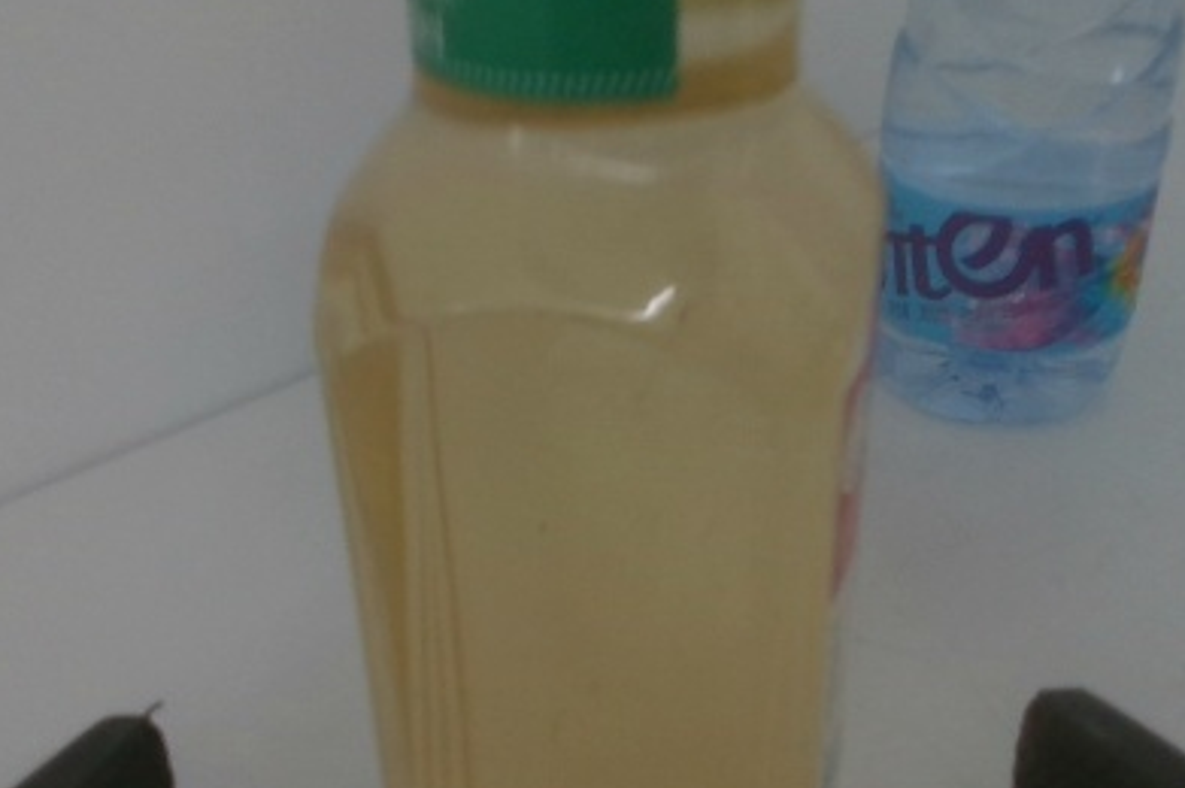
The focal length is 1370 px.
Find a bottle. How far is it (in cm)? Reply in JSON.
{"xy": [1031, 83], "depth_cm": 29.5}
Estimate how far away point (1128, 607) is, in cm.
29.2
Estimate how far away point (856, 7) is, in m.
0.48
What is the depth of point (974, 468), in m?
0.34
